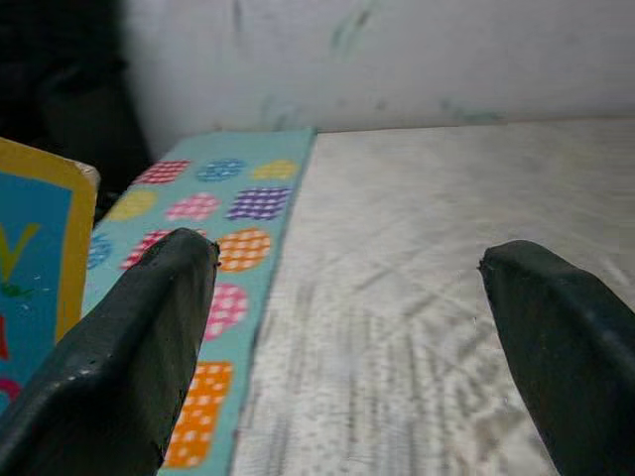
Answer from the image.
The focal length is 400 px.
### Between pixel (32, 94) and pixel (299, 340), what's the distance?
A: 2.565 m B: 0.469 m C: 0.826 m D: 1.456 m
C

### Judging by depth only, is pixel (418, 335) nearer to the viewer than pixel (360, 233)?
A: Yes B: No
A

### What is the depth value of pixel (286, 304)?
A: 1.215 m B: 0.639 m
B

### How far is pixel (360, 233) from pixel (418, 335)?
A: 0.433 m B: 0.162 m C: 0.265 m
C

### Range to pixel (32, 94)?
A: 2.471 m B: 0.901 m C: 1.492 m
B

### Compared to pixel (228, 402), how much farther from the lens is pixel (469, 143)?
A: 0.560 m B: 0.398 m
A

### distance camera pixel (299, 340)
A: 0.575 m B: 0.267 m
A

